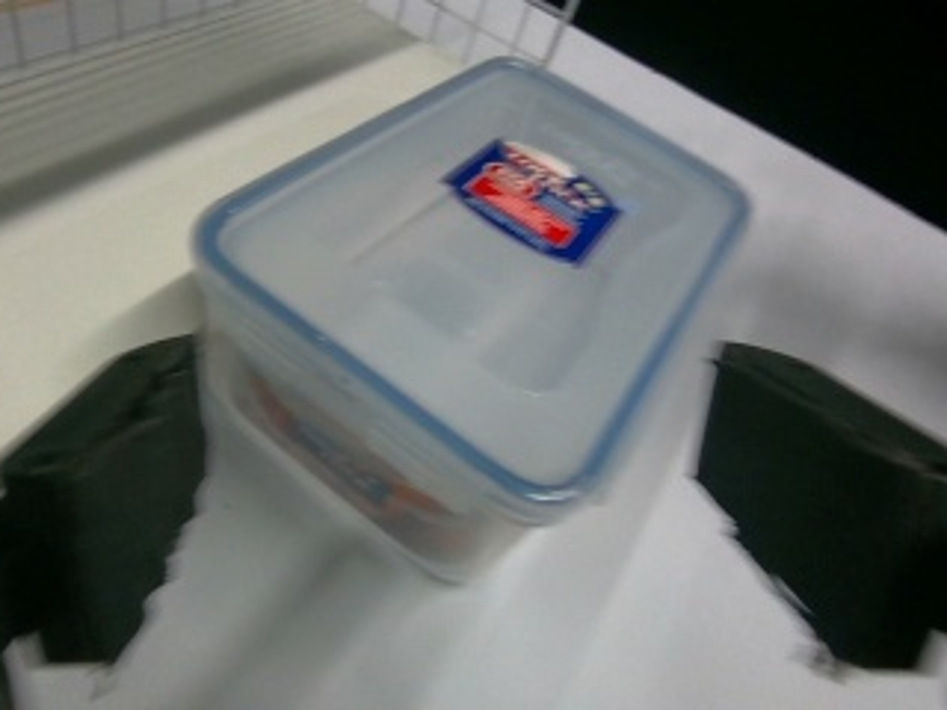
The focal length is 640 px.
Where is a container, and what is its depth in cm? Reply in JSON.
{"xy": [457, 273], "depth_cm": 17.6}
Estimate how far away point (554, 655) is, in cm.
18.6
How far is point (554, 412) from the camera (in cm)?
15.5
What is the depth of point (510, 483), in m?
0.139
